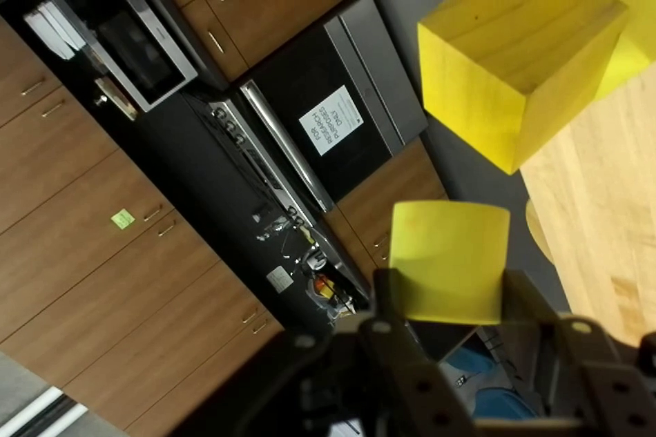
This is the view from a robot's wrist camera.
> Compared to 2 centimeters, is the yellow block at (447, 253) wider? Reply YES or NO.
YES
